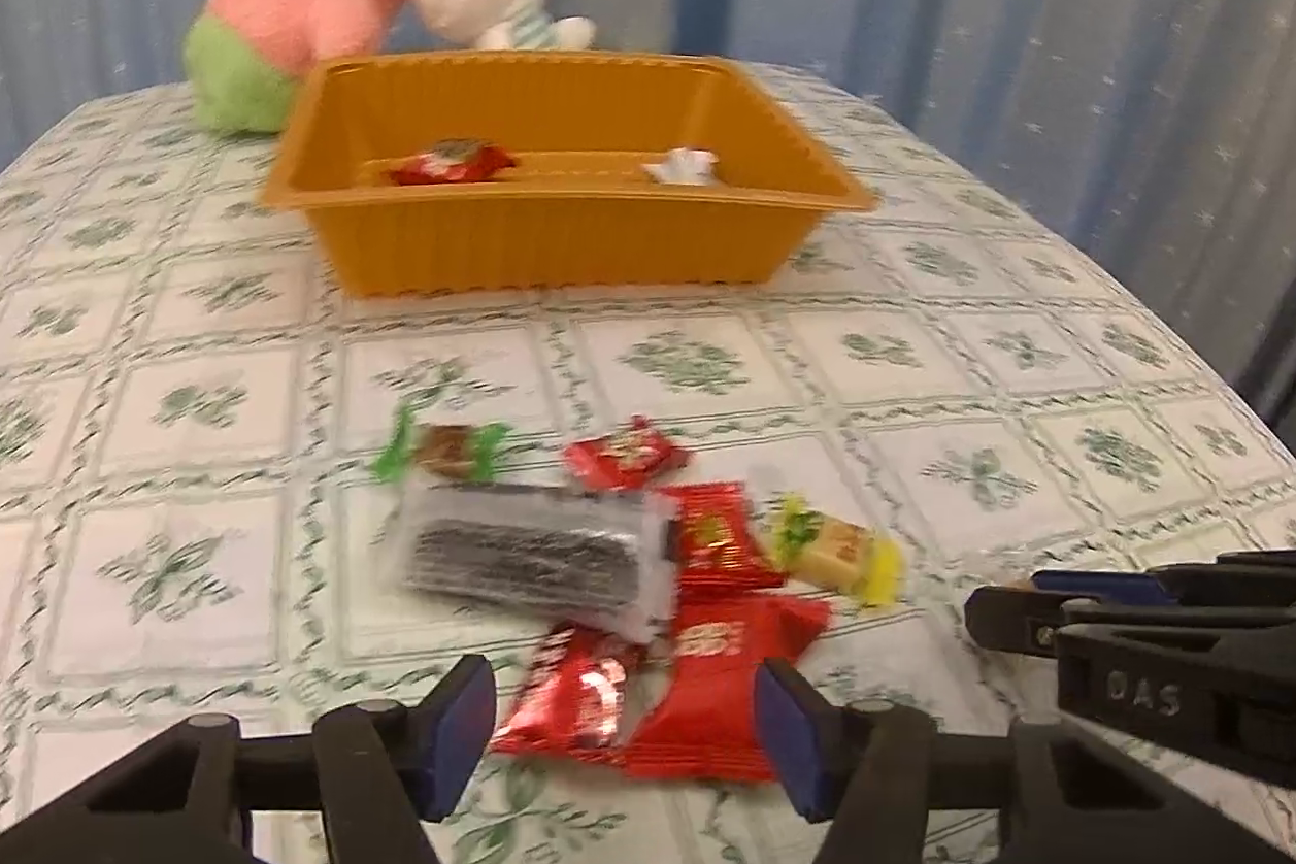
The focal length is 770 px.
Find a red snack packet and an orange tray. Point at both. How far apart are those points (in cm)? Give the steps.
Red snack packet: at (628, 458), depth ~ 26.0 cm
Orange tray: at (576, 210), depth ~ 31.0 cm
Gap across the image ~ 10.9 cm
Depth gap = 31.0 - 26.0 = 5.0 cm
Straight-line distance = sqrt(gap across the image**2 + depth gap**2) = sqrt(10.9**2 + 5.0**2) = 12.0 cm
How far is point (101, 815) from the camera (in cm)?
6.1
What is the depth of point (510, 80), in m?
0.428
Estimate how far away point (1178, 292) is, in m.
1.023
